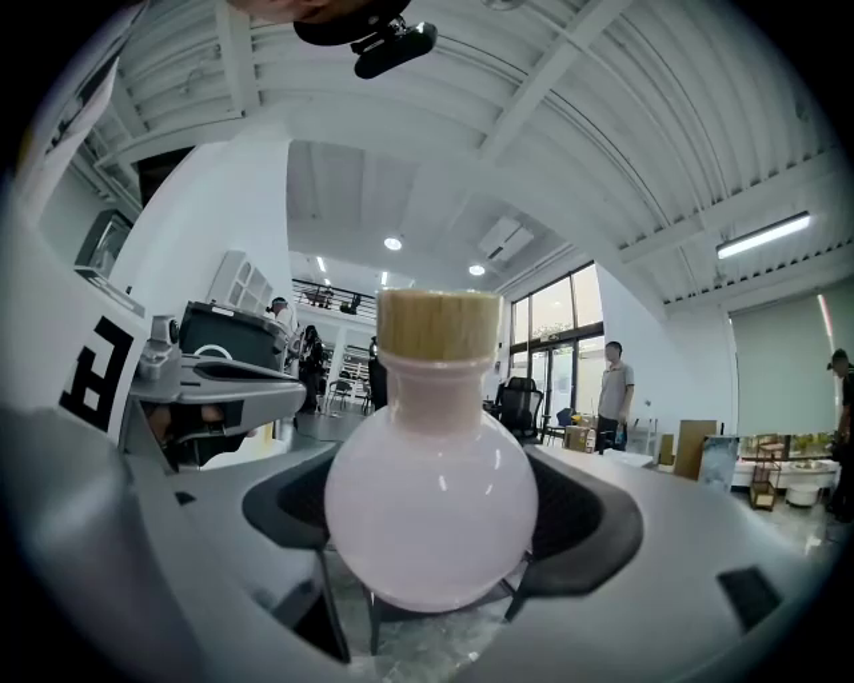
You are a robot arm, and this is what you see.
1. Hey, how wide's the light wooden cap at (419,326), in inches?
0.8 in
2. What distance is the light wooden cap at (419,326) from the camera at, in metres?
0.063 m
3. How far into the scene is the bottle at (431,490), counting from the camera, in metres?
0.059 m
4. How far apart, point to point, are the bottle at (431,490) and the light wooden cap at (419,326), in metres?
0.055 m
